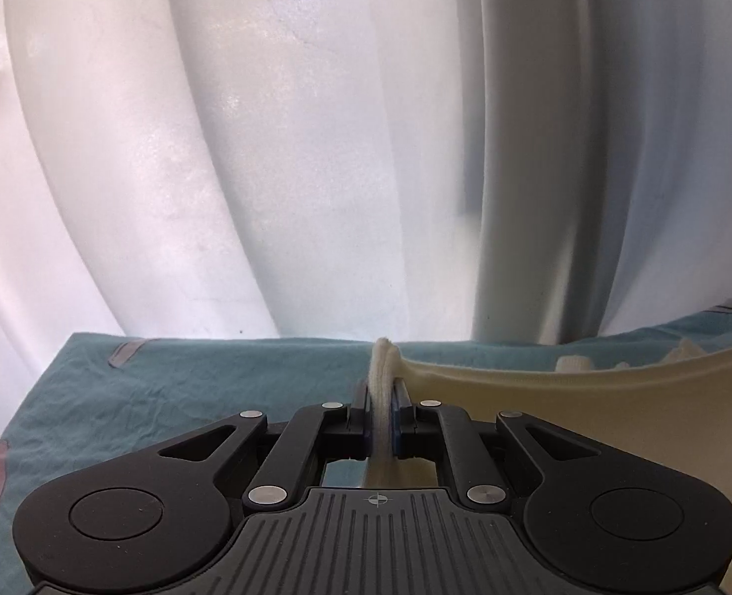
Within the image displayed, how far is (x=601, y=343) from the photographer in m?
0.238

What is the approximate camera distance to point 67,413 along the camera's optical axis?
0.267m

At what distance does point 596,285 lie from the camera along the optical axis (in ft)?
0.966

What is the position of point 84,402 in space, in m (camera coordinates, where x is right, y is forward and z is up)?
(-0.279, 0.276, -0.103)

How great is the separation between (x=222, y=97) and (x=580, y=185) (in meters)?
0.265

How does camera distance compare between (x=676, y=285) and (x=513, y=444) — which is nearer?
(x=513, y=444)

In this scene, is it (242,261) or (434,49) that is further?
(242,261)

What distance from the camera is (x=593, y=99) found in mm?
193

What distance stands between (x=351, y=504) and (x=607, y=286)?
33.4 centimetres

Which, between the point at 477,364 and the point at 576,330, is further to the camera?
the point at 576,330

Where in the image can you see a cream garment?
[563,406]

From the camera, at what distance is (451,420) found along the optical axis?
0.300ft

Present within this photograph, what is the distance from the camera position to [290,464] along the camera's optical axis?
0.070 meters

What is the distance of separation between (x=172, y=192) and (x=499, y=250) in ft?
0.849

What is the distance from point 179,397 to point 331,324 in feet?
0.483

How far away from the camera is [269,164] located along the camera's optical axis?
0.807ft

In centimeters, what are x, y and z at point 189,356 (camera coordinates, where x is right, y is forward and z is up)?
(-16.0, 30.5, -5.3)

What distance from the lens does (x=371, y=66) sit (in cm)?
20.2
